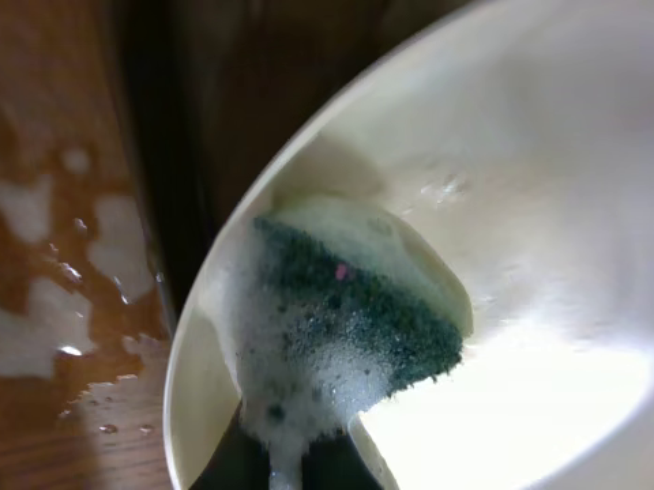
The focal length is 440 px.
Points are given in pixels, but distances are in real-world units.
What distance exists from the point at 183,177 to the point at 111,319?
0.172 feet

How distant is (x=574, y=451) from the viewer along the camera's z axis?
168 mm

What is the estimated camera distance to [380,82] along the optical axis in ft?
0.315

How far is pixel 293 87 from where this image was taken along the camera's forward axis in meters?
0.113

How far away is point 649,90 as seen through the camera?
11.9cm

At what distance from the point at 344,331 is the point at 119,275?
8.6cm

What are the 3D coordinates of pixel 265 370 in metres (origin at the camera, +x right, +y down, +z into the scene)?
(-0.010, 0.021, 0.072)

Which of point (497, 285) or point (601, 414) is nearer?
point (497, 285)

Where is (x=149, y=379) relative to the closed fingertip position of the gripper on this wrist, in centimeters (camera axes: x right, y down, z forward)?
(-5.0, 1.1, 4.7)

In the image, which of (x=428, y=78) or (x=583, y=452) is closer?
(x=428, y=78)

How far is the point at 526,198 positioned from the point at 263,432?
0.306ft

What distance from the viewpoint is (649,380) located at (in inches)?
6.34

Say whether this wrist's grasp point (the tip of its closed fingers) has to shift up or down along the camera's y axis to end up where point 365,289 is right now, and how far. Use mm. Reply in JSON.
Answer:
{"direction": "up", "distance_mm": 27}

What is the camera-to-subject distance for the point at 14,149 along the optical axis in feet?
0.363

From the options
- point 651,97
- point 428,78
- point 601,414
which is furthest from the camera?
point 601,414

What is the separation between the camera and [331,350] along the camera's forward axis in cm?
7.1

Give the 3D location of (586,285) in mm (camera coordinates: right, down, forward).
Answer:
(78, 12, 140)

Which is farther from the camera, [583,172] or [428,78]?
[583,172]

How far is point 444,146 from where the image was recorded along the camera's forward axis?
0.109 meters

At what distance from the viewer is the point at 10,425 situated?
14.2cm

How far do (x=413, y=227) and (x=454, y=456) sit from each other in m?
0.090

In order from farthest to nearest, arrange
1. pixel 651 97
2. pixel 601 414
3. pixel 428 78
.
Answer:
1. pixel 601 414
2. pixel 651 97
3. pixel 428 78

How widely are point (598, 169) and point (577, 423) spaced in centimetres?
9.3

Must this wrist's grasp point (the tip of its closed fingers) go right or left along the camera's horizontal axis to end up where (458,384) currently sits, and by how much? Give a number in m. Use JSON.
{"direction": "right", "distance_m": 0.049}

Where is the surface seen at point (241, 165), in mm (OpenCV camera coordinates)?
(-23, -22, 119)

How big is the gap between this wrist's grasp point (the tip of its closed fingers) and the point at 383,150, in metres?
0.060

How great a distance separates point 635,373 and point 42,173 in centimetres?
19.9
